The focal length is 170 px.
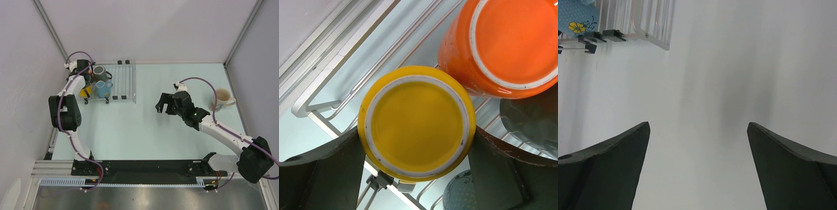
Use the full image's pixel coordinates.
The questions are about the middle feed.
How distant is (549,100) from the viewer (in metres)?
0.13

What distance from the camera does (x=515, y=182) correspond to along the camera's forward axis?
0.07 meters

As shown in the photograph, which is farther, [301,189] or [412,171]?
[412,171]

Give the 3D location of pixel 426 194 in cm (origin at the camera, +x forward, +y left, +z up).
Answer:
(25.5, -0.9, -13.2)

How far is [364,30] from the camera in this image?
145 mm

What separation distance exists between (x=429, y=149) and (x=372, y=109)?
47 millimetres

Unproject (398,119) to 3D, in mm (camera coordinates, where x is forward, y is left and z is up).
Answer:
(116, 15, -9)

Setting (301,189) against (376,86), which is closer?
(301,189)

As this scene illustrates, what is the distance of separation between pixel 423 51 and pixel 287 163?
0.20 meters

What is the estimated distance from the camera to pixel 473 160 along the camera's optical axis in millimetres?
122

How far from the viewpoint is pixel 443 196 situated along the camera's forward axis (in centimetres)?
20.2

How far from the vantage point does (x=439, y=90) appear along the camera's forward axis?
11.3cm

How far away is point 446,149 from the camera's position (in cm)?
11.9

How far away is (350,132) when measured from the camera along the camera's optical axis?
0.393ft

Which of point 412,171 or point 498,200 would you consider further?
point 412,171

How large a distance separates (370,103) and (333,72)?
6.3 cm

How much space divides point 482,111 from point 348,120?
190mm
